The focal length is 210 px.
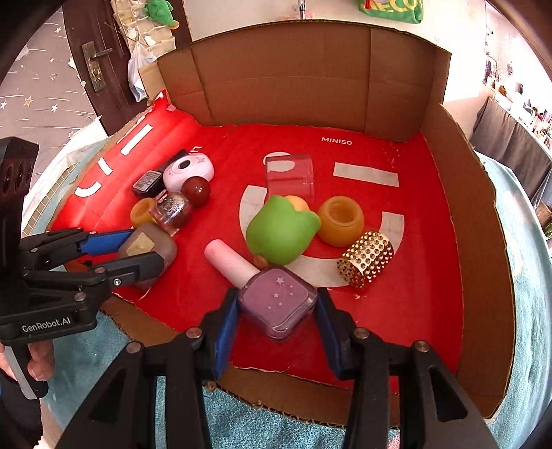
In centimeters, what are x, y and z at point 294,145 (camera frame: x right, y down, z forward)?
(2.0, -10.5, 21.8)

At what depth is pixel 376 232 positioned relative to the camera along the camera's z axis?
0.395 feet

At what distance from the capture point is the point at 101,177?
184mm

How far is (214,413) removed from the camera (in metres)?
0.095

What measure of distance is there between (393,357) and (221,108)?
31.7 centimetres

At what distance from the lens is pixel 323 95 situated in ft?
0.637

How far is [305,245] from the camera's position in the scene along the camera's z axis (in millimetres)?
126

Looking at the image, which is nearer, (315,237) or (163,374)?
(163,374)

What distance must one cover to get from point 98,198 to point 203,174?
144 millimetres

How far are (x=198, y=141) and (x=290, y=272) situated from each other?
23.4 cm

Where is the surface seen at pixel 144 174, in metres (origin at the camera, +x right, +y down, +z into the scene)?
(-0.147, -0.073, 0.194)

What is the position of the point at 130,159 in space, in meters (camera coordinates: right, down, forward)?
(-0.188, -0.104, 0.209)

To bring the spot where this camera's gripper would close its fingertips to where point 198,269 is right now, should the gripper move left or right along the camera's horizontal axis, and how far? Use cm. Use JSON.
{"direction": "left", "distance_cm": 5.8}

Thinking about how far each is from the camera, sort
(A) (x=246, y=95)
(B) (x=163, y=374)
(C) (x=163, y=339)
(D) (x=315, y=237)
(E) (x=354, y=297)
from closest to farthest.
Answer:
(B) (x=163, y=374) < (C) (x=163, y=339) < (E) (x=354, y=297) < (D) (x=315, y=237) < (A) (x=246, y=95)

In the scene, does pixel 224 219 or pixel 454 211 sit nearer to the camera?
pixel 454 211

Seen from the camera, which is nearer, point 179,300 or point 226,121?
point 179,300

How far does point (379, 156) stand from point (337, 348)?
201 mm

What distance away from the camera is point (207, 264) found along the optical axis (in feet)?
0.487

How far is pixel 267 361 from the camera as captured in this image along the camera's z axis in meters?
0.107

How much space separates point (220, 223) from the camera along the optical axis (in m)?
0.166

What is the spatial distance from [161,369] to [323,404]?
0.226ft

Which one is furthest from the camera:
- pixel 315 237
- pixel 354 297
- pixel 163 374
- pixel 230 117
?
pixel 230 117

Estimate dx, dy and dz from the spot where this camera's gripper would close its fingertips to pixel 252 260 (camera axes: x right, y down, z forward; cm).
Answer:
(-1.8, -2.2, 1.7)

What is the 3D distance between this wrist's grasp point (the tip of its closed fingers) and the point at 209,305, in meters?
0.046

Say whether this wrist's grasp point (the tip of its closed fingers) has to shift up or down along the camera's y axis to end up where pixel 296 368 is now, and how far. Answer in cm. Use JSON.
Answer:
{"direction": "down", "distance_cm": 3.5}

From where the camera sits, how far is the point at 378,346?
0.066 metres
